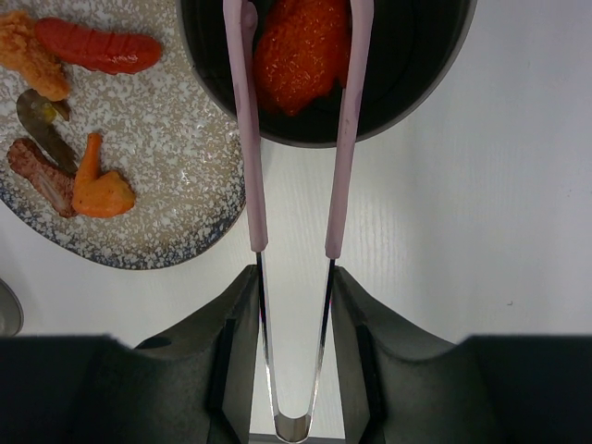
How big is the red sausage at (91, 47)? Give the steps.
Actual size ≈ 9.0 cm
Opposite edges: (36, 36), (157, 60)
Size in the image = sqrt((157 - 36)^2 + (60 - 36)^2) = 123 px
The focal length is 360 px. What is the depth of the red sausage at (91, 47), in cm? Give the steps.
Distance = focal length * actual size / size in the image = 360 * 9.0 / 123 = 26.3 cm
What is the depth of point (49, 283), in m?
0.398
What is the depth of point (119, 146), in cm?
31.5
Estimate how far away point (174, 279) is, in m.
0.369
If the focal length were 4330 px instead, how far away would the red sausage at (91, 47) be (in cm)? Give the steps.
Distance = focal length * actual size / size in the image = 4330 * 9.0 / 123 = 316.8 cm
